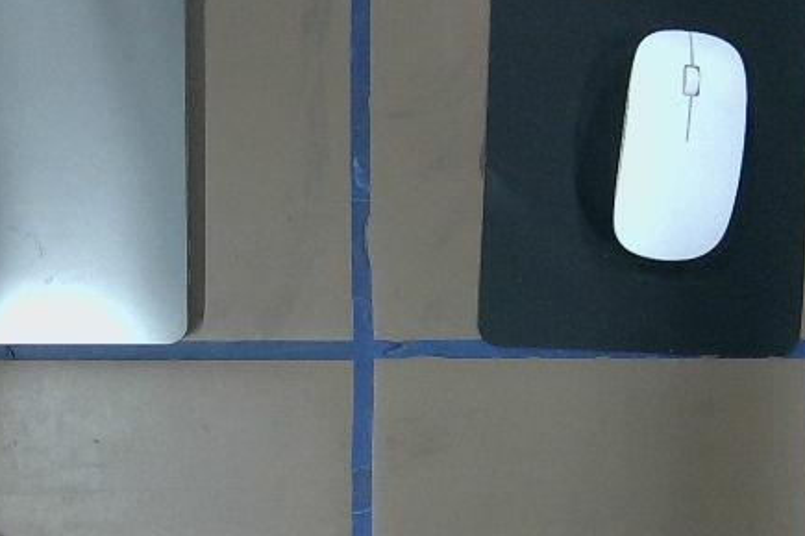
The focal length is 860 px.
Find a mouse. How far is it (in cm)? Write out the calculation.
Position in the image: (680, 165)
Edge pixels: (667, 260), (698, 32)
Span in pixels = √((698 − 667)² + (260 − 32)²) = 230 px
Real span ≈ 11.1 cm
Depth = focal length × real span / span in pixels = 860 × 11.1 / 230 = 41.5 cm
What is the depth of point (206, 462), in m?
0.446
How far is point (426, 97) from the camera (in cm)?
43.5
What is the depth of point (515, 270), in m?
0.439
